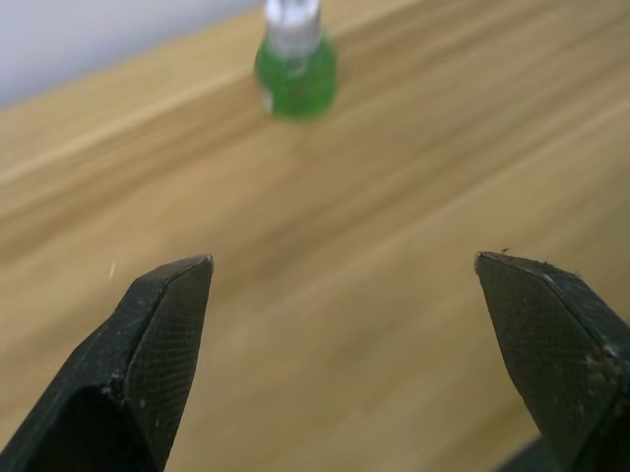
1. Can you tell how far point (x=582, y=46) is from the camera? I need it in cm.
24.0 cm.
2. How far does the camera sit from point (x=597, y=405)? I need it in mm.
60 mm.
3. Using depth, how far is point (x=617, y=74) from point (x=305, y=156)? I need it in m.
0.195 m.
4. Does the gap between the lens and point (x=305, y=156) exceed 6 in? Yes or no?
Yes.
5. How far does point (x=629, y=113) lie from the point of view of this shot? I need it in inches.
8.5 in.
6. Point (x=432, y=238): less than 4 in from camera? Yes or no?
No.
